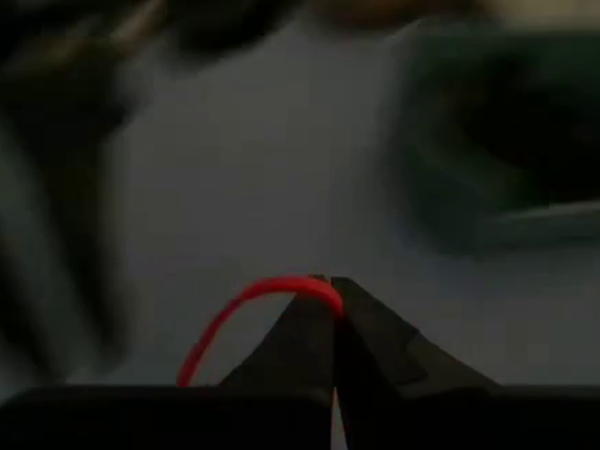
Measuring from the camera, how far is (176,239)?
270 mm

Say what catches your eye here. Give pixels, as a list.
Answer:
- red band (286,284)

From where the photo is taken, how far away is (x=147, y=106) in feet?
1.124

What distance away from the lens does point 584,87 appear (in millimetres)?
334

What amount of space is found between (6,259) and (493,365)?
0.227 m

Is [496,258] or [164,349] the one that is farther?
[496,258]

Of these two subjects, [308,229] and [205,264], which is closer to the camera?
[205,264]

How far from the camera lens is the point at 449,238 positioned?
0.279m

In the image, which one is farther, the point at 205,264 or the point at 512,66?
the point at 512,66

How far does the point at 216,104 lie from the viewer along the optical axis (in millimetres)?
349

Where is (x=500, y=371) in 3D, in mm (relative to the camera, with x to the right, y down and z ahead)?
(105, 77, 237)

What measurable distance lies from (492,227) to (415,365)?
213mm

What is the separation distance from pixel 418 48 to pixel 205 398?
310mm

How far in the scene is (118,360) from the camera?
22.3cm

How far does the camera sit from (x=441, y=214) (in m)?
0.266

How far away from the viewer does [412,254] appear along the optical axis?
27.8 cm

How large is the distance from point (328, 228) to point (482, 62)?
165mm

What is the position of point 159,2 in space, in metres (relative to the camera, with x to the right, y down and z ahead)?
(-0.037, -0.060, 0.117)
